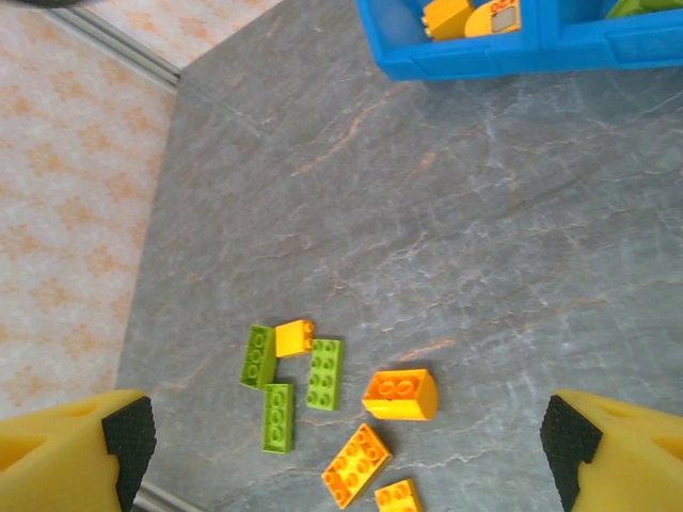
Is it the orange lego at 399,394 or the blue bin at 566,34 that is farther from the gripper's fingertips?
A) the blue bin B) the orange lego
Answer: A) the blue bin
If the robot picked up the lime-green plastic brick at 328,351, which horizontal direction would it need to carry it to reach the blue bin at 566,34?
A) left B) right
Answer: B) right
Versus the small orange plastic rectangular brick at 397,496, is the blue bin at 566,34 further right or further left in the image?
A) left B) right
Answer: B) right
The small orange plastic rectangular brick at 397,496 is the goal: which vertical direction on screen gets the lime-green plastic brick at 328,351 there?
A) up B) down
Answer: B) down
